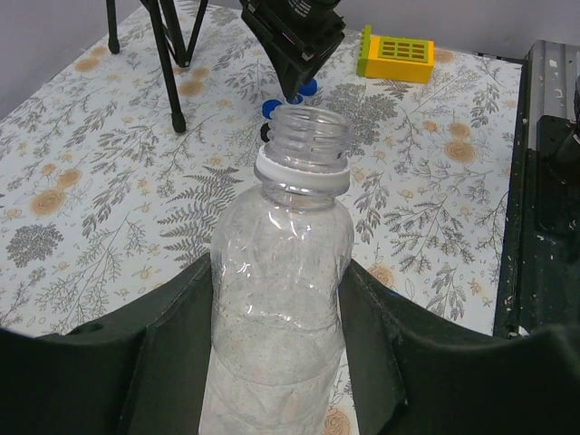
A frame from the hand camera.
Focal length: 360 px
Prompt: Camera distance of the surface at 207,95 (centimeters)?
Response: 54.2 cm

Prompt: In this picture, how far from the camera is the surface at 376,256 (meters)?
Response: 0.385 m

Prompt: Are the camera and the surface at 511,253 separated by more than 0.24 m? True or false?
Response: true

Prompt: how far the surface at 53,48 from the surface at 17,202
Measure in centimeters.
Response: 31.2 cm

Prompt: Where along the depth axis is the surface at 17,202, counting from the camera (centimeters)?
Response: 44.0 cm

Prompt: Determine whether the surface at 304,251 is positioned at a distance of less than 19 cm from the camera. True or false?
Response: true

